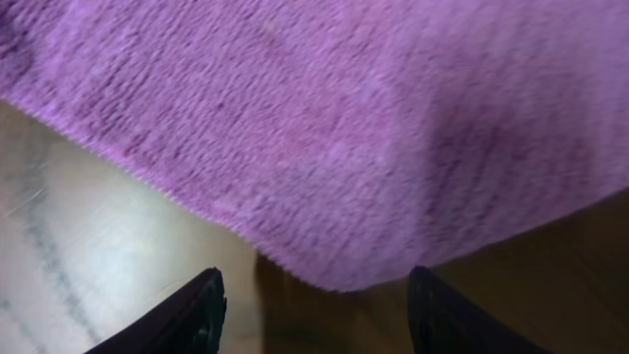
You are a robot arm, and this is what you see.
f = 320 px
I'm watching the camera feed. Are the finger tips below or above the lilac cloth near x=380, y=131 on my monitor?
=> Below.
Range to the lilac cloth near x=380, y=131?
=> 5 in.
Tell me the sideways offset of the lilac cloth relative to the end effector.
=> Right: 1 in.
